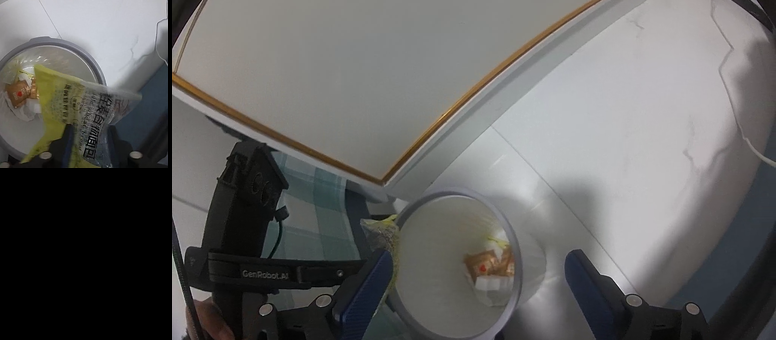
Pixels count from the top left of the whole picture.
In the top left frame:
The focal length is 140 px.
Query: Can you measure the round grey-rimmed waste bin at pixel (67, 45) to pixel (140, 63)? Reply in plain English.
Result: The distance is about 50.5 centimetres.
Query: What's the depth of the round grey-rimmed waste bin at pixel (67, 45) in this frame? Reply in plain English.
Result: Close to 21.8 centimetres.
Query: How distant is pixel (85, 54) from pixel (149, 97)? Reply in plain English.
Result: That's roughly 37.3 centimetres.
